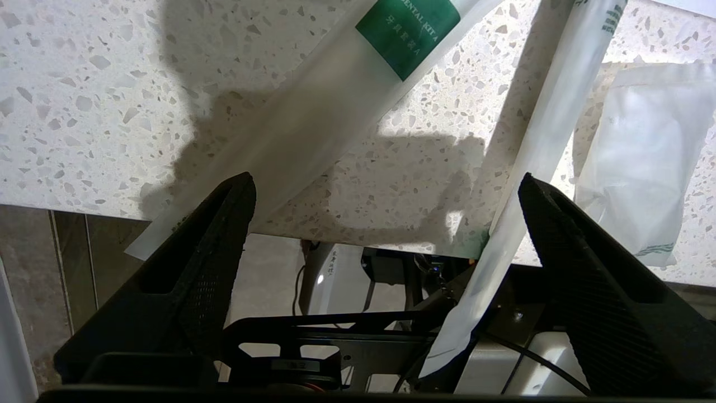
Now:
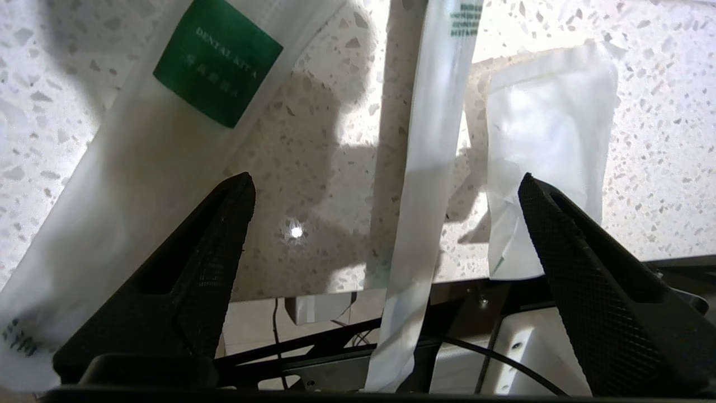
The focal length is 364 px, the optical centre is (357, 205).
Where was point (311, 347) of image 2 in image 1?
[352, 324]
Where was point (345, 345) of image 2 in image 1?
[386, 327]
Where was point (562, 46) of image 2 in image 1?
[673, 62]
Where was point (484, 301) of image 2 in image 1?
[519, 314]
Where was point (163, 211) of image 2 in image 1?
[319, 141]
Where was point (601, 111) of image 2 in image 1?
[700, 124]
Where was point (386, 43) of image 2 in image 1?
[528, 34]
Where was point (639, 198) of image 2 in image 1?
[711, 220]
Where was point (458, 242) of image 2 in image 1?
hidden
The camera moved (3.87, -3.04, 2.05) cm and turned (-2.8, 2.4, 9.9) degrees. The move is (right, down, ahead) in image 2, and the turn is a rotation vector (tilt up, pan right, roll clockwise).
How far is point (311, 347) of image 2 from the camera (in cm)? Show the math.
In image 1: (352, 324)
Lens distortion: small
Corrected for the turn = (352, 324) rotated by (2.8, -2.4, -9.9) degrees = (356, 305)
Parallax in x = 356 - 311 = 45 px
Pixels from centre = 356 - 357 = -1 px
Depth = (focal length · move right - pixels from centre · move ahead) / parallax = (364 · 3.87 - (-1) · 2.05) / 45 = (1408.68 - (-2.05)) / 45 = 1410.73 / 45 = 31.3 cm
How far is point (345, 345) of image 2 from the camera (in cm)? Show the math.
In image 1: (386, 327)
Lens distortion: small
Corrected for the turn = (386, 327) rotated by (2.8, -2.4, -9.9) degrees = (389, 302)
Parallax in x = 389 - 345 = 44 px
Pixels from centre = 389 - 357 = 32 px
Depth = (focal length · move right - pixels from centre · move ahead) / parallax = (364 · 3.87 - 32 · 2.05) / 44 = (1408.68 - 65.6) / 44 = 1343.08 / 44 = 30.5 cm
